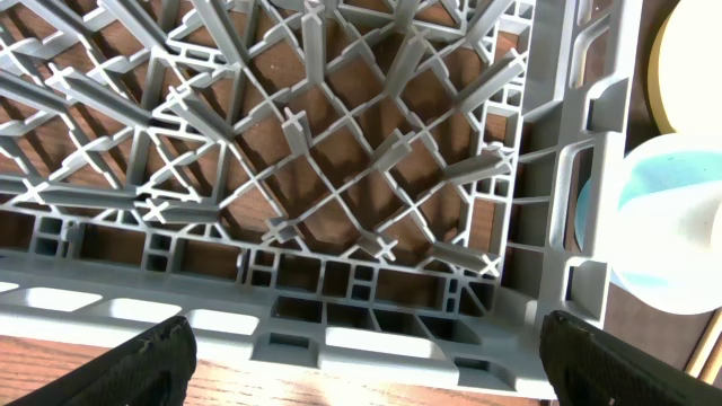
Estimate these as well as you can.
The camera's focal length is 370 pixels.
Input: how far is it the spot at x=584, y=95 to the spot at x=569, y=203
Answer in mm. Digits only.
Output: 66
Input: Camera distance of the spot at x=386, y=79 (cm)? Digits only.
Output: 24.9
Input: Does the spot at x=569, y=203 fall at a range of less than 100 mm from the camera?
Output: No
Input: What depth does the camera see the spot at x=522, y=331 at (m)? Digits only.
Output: 0.225
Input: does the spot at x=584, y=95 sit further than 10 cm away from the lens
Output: Yes
